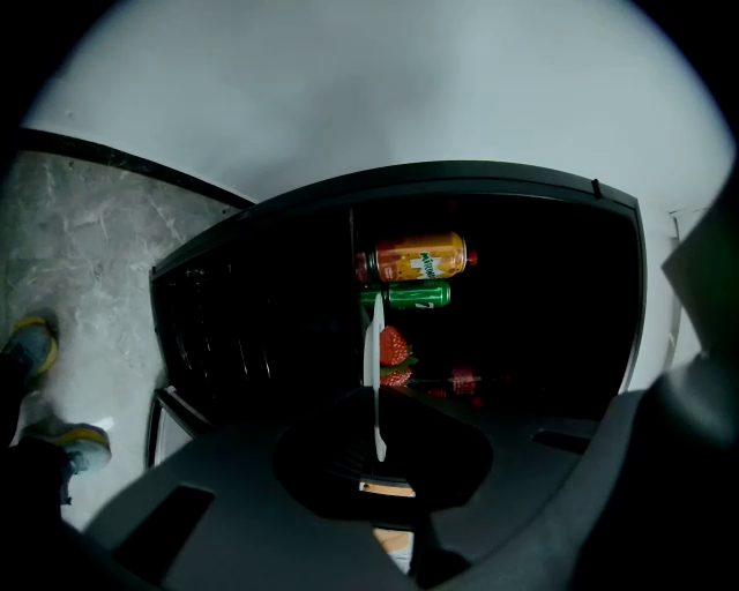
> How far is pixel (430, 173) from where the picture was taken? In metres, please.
0.126 m
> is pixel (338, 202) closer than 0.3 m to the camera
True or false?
True
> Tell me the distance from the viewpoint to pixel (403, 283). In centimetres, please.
30.9 cm
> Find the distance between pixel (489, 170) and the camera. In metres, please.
0.114 m
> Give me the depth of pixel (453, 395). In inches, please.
10.2 in
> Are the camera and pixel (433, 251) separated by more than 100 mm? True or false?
True
